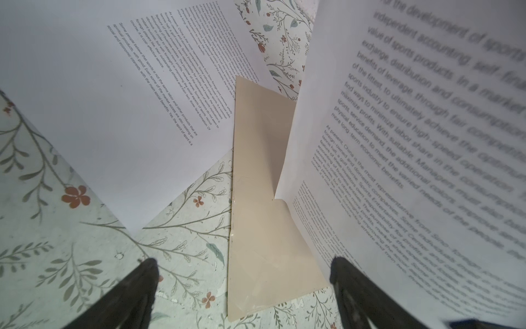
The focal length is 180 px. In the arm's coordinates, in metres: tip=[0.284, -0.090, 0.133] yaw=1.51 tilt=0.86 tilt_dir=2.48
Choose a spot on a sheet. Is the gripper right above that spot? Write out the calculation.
Sheet: at (400, 187)
Where the gripper would land: (179, 235)
Gap right in the picture ≈ 0.103 m
Gap up in the picture ≈ 0.040 m
Picture right, in the arm's axes = (cos(yaw), sin(yaw)) = (cos(1.51), sin(1.51)) = (0.061, 0.998)
Picture up, in the arm's axes = (-sin(yaw), cos(yaw)) = (-0.998, 0.061)
Move = gap right × picture right + gap up × picture up = 0.103 × (0.061, 0.998) + 0.040 × (-0.998, 0.061) = (-0.034, 0.105) m
Goal = tip + move = (0.284, -0.090) + (-0.034, 0.105) = (0.250, 0.015) m
Distance to move = √((-0.034)² + 0.105²) = 0.110 m
Lined up (within 0.02 m)? 0.110 ≥ 0.02, so no
